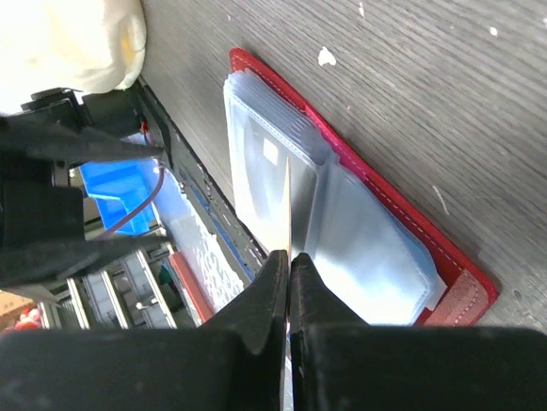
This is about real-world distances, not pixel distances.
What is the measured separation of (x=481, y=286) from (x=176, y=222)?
2.143 feet

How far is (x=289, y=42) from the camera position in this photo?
0.163m

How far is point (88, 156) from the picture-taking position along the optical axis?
23.4cm

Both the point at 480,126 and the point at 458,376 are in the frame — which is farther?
the point at 480,126

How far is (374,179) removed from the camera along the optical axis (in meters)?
0.143

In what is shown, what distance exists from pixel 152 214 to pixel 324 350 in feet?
3.182

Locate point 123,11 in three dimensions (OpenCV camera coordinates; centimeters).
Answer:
(-12.2, -15.8, 33.9)

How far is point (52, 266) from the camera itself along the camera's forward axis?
0.725ft

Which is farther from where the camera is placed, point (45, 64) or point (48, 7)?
point (45, 64)

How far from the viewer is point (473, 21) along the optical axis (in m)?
0.089

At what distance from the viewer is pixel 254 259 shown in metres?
0.355

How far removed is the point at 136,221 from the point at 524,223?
0.917 metres

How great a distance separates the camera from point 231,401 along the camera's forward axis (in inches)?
1.52

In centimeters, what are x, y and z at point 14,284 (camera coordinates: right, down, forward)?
(-13.3, 4.1, 21.6)

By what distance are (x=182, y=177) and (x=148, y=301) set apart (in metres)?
4.035

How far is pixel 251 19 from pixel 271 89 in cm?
3.3

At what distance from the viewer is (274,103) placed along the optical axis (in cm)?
17.6

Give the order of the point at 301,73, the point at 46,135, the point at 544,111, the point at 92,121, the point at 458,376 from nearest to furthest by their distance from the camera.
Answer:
the point at 458,376, the point at 544,111, the point at 301,73, the point at 46,135, the point at 92,121

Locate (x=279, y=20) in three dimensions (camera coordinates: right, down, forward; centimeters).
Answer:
(0.2, -7.4, 16.3)

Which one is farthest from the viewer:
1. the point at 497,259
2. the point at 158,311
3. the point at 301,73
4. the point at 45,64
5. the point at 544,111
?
the point at 158,311

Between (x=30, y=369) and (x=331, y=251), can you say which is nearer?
(x=30, y=369)

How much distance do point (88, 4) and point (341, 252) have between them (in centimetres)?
29.9

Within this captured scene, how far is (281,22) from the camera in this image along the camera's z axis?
0.163 meters
